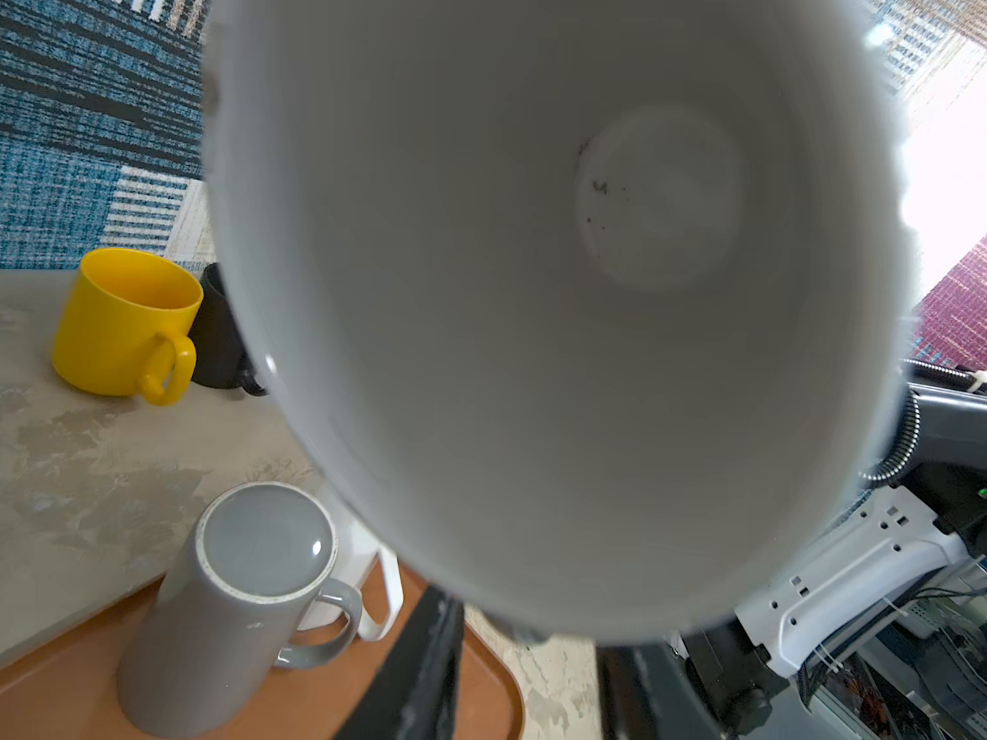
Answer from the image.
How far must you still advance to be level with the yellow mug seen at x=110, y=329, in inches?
Roughly 10.0 inches.
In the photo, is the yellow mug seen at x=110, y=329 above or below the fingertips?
Above.
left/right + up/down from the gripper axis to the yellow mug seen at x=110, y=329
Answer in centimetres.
Left 32.8 centimetres, down 6.5 centimetres.
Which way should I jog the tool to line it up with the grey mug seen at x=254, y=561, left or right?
Left.
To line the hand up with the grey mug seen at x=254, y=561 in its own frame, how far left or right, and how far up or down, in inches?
Left 5.9 inches, down 4.9 inches.
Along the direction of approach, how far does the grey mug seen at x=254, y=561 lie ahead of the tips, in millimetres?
Roughly 103 millimetres.
